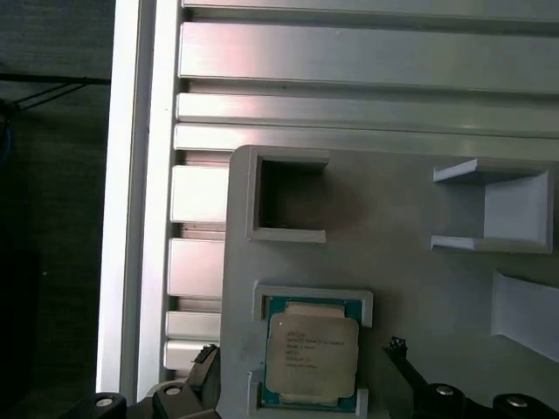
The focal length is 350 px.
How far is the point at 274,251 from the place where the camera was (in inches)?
7.12

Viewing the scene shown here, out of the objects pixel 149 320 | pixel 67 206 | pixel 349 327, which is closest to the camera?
pixel 349 327

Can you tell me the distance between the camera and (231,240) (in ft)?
0.595

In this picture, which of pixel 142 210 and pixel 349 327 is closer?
pixel 349 327

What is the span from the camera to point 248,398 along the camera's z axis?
0.550 feet

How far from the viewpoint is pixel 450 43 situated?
0.187 meters

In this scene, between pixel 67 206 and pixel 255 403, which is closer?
pixel 255 403

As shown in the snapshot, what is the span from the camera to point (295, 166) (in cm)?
15.5

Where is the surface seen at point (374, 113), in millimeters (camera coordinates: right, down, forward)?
(52, -55, 189)

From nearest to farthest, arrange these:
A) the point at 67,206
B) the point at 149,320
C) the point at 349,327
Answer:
the point at 349,327, the point at 149,320, the point at 67,206

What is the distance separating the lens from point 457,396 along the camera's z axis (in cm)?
10.1

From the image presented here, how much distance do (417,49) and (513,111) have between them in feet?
0.204

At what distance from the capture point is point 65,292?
101.9 cm

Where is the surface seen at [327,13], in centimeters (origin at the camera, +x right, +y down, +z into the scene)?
(2.7, -11.1, 18.9)

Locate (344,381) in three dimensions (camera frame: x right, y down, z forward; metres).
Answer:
(0.032, 0.080, 0.164)

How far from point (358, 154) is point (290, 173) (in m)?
0.038

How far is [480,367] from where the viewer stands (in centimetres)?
17.9

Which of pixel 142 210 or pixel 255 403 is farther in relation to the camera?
pixel 142 210

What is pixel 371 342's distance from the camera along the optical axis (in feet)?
0.588

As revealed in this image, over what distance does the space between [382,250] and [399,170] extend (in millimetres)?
43

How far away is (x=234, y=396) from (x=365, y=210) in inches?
4.66

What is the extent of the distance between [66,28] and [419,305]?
129.1 centimetres

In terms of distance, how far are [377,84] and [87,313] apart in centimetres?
109.7
